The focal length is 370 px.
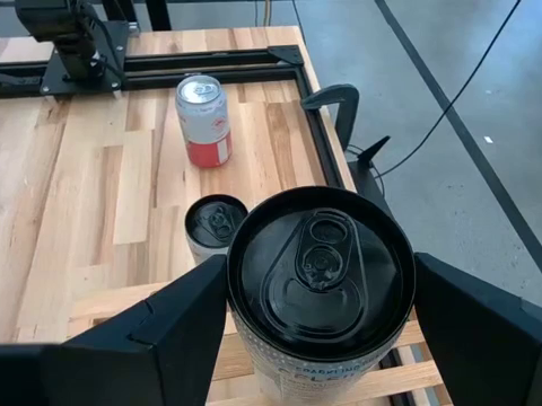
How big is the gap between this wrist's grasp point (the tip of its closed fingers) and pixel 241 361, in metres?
0.159

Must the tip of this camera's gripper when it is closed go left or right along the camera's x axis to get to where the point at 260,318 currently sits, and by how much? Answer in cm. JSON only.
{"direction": "left", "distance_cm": 1.9}

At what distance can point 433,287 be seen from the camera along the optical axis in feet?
0.291

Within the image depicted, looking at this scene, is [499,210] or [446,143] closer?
[499,210]

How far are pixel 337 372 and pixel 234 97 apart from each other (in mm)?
592

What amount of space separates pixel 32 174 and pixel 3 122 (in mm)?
131

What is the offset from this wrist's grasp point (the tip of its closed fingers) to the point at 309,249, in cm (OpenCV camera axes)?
(-0.4, -0.5, 0.3)

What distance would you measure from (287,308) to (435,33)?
274.4cm

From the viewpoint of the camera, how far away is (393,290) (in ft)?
0.342

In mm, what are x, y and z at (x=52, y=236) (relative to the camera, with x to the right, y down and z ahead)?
(-277, 43, 475)

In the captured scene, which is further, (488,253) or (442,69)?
(442,69)

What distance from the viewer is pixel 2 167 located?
53.9 centimetres

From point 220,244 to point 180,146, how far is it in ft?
1.015

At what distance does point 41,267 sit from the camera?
451mm

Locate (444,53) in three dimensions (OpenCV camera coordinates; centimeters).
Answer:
(108.1, -93.2, 221.1)

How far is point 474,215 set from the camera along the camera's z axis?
1508 millimetres

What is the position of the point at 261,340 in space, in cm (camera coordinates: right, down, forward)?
(-0.2, 3.7, 9.7)

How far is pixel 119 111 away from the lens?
2.009 feet

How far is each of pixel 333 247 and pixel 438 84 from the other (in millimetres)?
2246

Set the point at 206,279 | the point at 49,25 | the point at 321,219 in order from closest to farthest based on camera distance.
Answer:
the point at 206,279 < the point at 321,219 < the point at 49,25

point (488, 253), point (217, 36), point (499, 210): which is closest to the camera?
point (217, 36)

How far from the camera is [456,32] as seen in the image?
236.1 centimetres

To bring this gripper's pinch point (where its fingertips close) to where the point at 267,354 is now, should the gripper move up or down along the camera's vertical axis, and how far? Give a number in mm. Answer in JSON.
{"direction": "down", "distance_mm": 24}

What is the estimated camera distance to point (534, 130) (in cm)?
182.7

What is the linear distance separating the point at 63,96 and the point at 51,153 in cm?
13.2

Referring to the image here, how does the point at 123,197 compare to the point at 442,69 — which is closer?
the point at 123,197

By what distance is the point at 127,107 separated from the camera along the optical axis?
61.8cm
